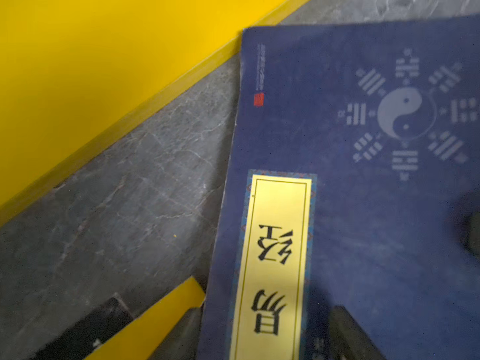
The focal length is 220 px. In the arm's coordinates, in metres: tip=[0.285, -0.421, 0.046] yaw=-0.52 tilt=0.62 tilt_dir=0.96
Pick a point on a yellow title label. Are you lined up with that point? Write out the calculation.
Yellow title label: at (269, 301)
Spot straight below the gripper: (259, 317)
Gap right in the image ≈ 0.005 m
Gap up in the image ≈ 0.006 m
Image right, in the arm's axes = (cos(yaw), sin(yaw)) = (cos(-0.52), sin(-0.52)) = (0.868, -0.497)
Image up, in the arm's axes = (-sin(yaw), cos(yaw)) = (0.497, 0.868)
Move = gap right × image right + gap up × image up = 0.005 × (0.868, -0.497) + 0.006 × (0.497, 0.868) = (0.007, 0.003) m
New position = tip + move = (0.285, -0.421) + (0.007, 0.003) = (0.292, -0.418) m
Length of the move = √(0.007² + 0.003²) = 0.008 m
Lined up (within 0.02 m)? 0.008 < 0.02, so yes
